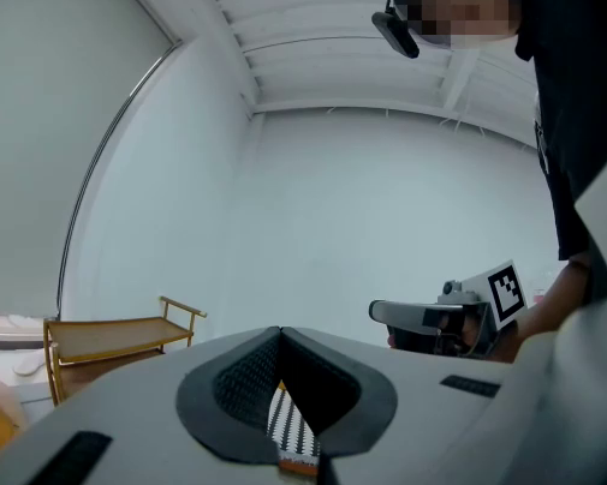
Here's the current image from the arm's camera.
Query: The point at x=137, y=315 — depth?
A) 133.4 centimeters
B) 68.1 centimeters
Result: B)
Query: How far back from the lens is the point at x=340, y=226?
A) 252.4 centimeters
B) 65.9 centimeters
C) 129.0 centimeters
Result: C)
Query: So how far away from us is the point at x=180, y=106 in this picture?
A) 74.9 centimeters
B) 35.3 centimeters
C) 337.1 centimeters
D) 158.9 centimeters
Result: A)
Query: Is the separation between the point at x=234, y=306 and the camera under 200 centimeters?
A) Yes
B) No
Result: A)
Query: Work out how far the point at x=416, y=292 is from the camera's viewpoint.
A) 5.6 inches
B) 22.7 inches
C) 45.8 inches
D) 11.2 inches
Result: C)
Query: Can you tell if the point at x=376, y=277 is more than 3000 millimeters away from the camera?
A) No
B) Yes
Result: A)
